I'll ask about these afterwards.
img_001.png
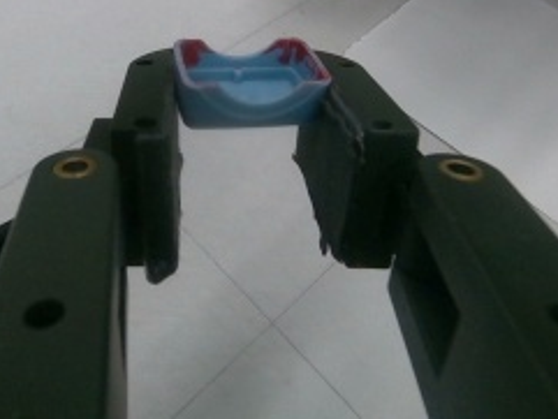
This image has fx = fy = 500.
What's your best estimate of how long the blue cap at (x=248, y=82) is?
Taking its longest dimension, the blue cap at (x=248, y=82) measures about 3.1 cm.
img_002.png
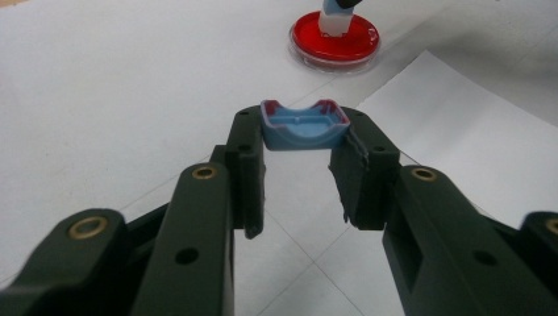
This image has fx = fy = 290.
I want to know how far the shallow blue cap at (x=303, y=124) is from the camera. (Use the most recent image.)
The range from the camera to the shallow blue cap at (x=303, y=124) is 10.4 cm.
